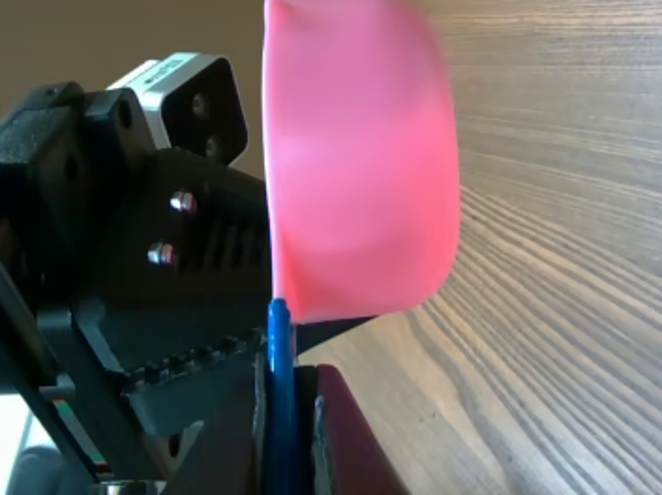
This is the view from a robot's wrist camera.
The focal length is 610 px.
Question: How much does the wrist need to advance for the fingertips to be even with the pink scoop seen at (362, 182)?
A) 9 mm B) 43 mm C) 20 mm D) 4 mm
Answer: C

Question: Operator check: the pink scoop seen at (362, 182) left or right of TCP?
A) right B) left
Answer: A

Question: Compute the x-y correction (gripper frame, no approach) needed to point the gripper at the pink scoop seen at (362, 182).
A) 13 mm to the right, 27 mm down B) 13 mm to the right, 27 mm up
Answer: B

